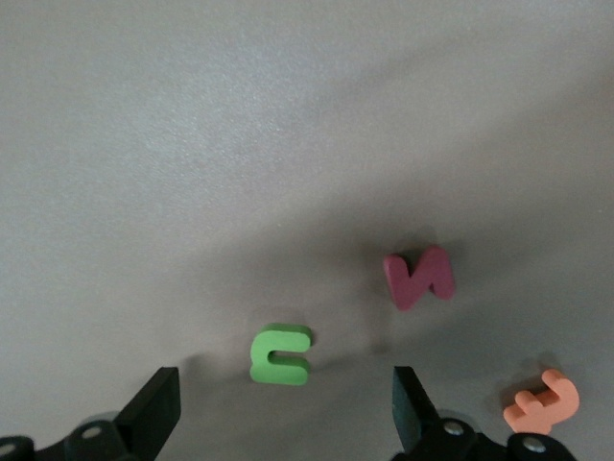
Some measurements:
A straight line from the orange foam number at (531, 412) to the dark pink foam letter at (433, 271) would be 7.4 centimetres long.
